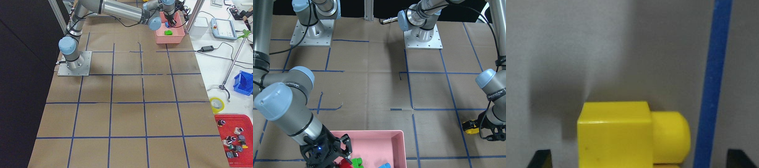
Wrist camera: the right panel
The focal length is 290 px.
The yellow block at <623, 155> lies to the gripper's left.
